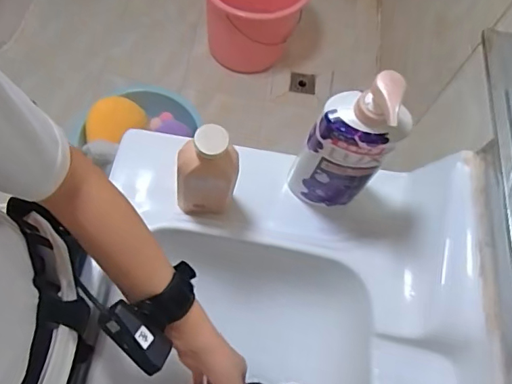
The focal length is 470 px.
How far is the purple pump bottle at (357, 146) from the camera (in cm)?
53.9
